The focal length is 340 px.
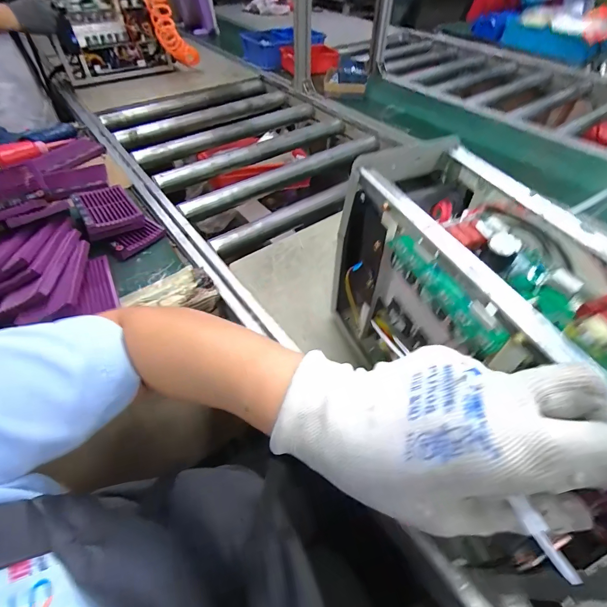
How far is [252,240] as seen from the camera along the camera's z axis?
0.679 metres

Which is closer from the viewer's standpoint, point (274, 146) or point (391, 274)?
point (391, 274)

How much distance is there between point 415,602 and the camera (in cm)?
40.6

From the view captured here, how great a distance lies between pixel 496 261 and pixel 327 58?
1.223 m

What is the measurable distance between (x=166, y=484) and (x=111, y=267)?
348 mm

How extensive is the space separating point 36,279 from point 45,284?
0.014 meters

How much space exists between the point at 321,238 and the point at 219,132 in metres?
0.565

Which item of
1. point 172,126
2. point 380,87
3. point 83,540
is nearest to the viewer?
point 83,540

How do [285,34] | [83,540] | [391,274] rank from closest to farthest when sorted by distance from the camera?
[83,540]
[391,274]
[285,34]

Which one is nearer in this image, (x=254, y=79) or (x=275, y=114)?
(x=275, y=114)

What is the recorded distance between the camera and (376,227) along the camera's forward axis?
0.374 metres

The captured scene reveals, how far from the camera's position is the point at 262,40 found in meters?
1.300

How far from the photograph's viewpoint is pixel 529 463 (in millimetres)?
120

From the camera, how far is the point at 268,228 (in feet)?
2.273

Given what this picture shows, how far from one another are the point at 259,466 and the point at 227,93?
1.184 meters

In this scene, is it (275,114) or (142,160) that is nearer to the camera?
(142,160)

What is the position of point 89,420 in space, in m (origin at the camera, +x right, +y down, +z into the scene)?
(-0.148, 0.081, 0.232)

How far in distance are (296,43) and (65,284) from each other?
125.6cm

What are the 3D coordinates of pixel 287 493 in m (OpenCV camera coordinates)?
(-0.024, 0.282, 0.499)

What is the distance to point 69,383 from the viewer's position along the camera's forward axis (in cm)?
21.8

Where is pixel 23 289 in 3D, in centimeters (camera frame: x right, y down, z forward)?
(-39.2, -2.0, 46.9)

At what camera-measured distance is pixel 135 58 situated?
1.118 meters

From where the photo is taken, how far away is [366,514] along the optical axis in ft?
1.566
